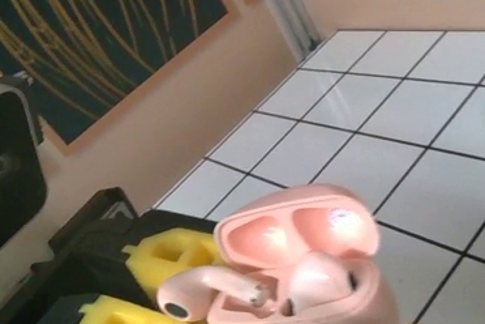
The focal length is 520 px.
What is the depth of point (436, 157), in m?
0.501
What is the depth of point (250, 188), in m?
0.608
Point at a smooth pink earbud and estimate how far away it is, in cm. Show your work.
Position in the image: (187, 294)
Edges: (157, 303), (255, 280)
Apparent size = sqrt((255 - 157)^2 + (303 - 280)^2) = 101 px
Real size: about 2.7 cm
Distance from the camera = focal length * real size / apparent size = 520 * 2.7 / 101 = 13.9 cm
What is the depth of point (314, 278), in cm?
11.8
